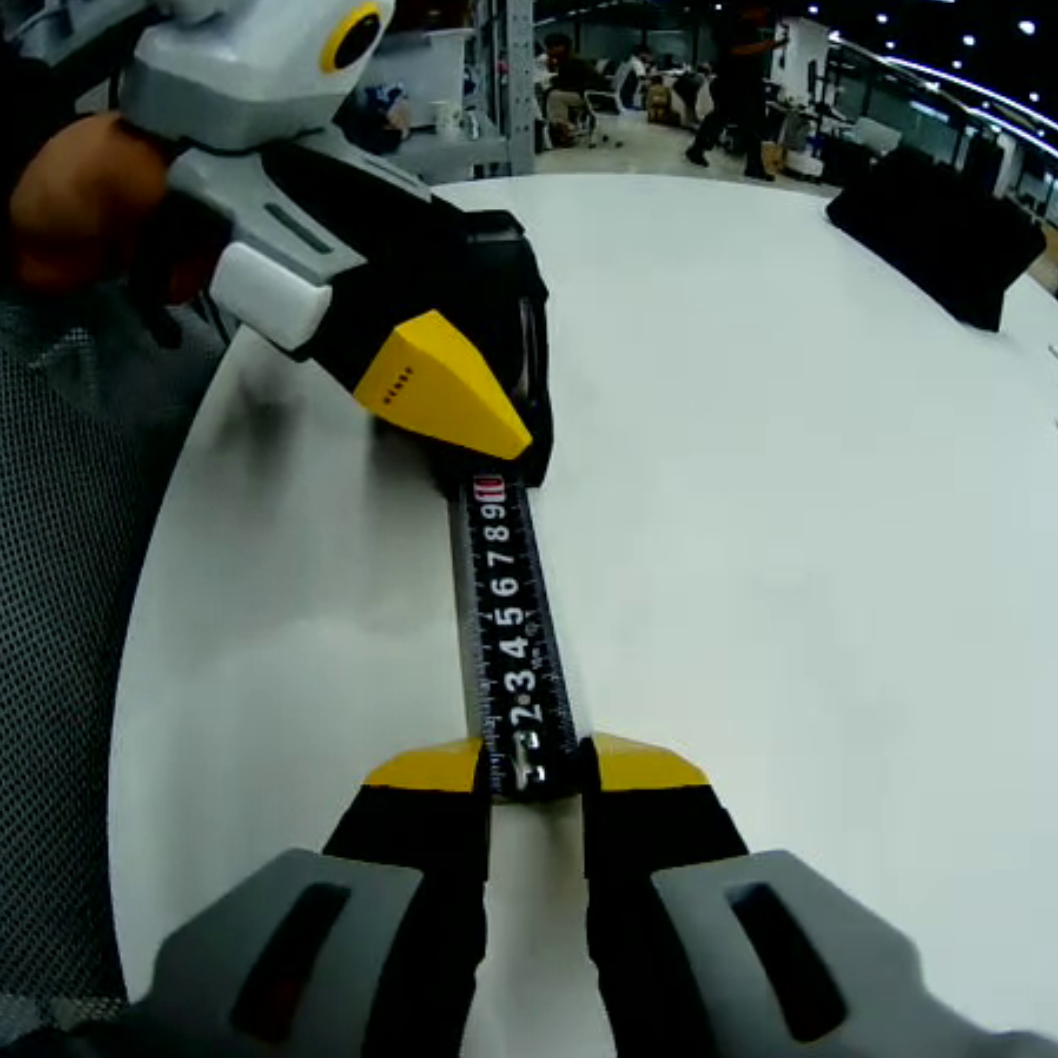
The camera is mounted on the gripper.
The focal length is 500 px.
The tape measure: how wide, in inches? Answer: 1.0 in
